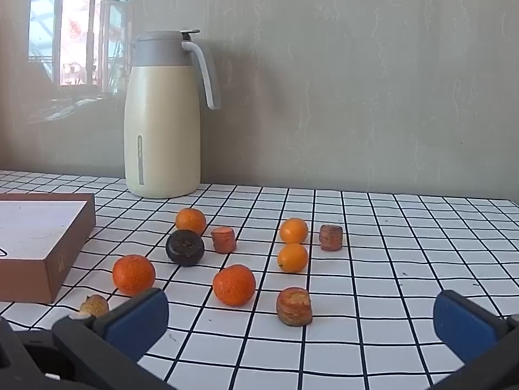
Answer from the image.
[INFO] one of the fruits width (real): 39 mm
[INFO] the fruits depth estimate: 353 mm
